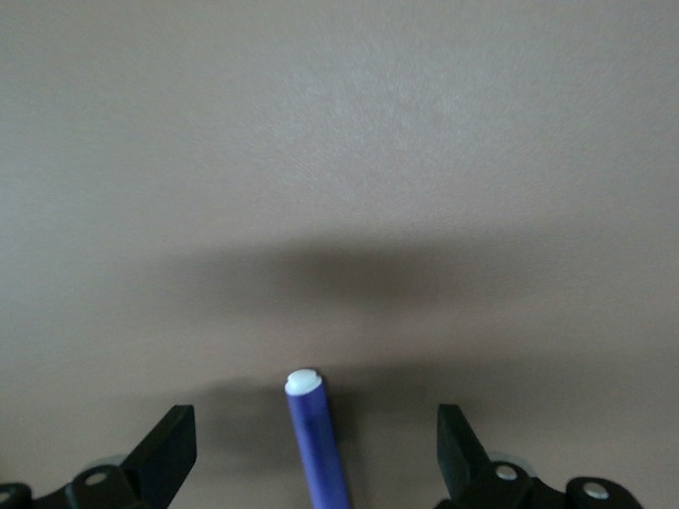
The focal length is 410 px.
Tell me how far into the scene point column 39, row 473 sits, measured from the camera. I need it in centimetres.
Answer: Approx. 19 centimetres
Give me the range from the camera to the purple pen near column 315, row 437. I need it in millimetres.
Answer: Approx. 167 millimetres
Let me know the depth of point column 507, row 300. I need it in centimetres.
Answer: Approx. 16 centimetres
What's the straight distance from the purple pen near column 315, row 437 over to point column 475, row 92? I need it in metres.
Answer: Approx. 0.15 metres
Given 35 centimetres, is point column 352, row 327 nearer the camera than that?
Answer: Yes
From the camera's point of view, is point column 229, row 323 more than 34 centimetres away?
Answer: No
